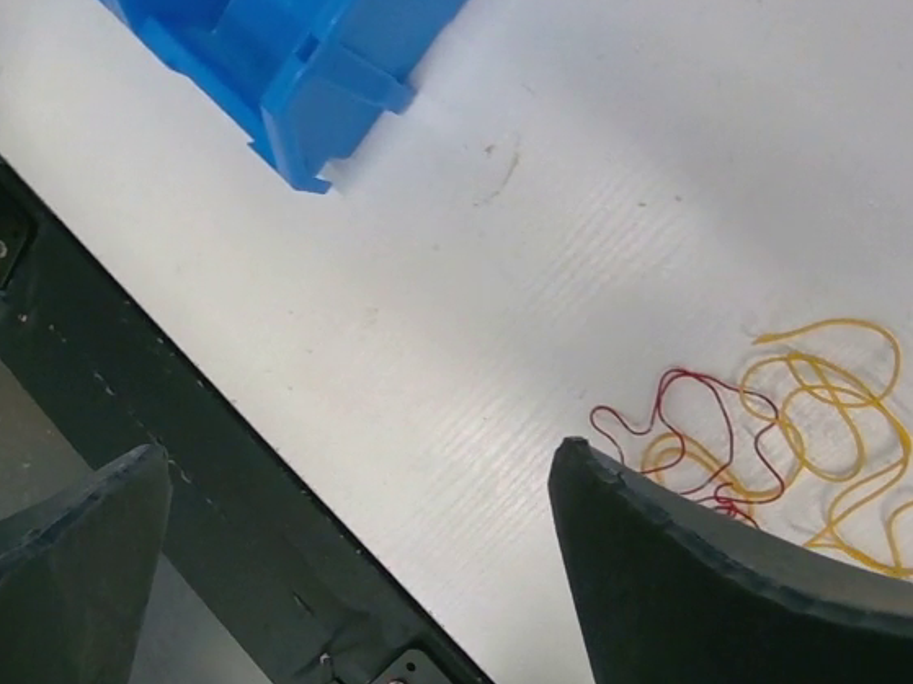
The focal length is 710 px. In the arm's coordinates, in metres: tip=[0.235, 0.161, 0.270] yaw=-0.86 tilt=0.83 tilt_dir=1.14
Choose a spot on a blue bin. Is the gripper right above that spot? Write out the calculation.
Blue bin: pixel (255, 46)
Spot straight below the gripper: (562, 338)
Error right in the picture ≈ -0.189 m
Error up in the picture ≈ 0.172 m
Picture right, in the arm's axes = (cos(yaw), sin(yaw)) = (cos(-0.86), sin(-0.86)) = (0.652, -0.758)
Picture up, in the arm's axes = (-sin(yaw), cos(yaw)) = (0.758, 0.652)
Move = error right × picture right + error up × picture up = -0.189 × (0.652, -0.758) + 0.172 × (0.758, 0.652) = (0.007, 0.255) m
Goal = tip + move = (0.235, 0.161) + (0.007, 0.255) = (0.242, 0.416) m
Distance to move = √(0.007² + 0.255²) = 0.255 m
Lined up (within 0.02 m)? 0.255 ≥ 0.02, so no
